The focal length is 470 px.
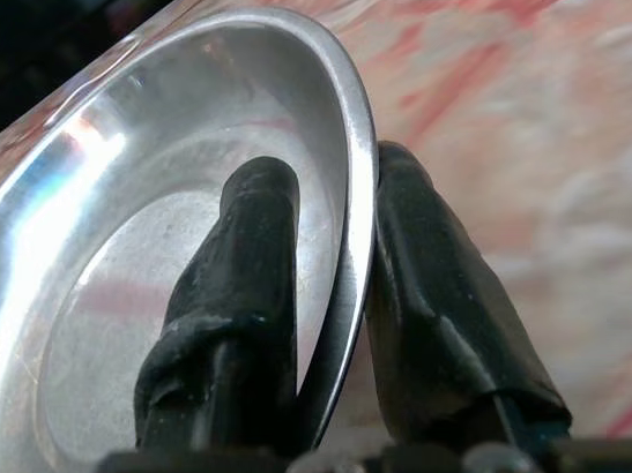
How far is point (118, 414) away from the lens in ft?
0.46

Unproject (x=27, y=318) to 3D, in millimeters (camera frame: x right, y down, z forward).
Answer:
(-116, 33, 187)

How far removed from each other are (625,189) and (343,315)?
0.12m

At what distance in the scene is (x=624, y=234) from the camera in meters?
0.14

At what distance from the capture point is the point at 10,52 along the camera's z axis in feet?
2.94

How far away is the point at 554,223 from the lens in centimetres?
14.9

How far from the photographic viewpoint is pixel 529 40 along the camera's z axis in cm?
21.6

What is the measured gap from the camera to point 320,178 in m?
0.13

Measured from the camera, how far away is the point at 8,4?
0.88 m

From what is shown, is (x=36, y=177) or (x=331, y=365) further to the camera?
(x=36, y=177)

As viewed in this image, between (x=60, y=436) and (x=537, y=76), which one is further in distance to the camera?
(x=537, y=76)

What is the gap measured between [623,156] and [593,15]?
3.66 inches

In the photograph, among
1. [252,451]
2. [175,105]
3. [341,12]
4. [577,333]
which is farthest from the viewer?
[341,12]

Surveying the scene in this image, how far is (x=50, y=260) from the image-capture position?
195 mm

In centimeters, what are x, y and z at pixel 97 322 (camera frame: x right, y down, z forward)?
(-7.8, 3.1, 16.7)

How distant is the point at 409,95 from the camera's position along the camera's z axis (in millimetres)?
236

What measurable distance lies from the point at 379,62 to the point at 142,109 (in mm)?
147

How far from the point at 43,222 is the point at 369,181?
0.566 ft

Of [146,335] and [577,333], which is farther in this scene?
[146,335]

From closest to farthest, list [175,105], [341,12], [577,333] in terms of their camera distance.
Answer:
[577,333], [175,105], [341,12]

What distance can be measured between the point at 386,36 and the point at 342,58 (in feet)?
0.68

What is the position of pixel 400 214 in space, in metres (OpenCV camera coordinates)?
(0.012, -0.003, 0.069)

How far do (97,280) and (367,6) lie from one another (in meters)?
0.27
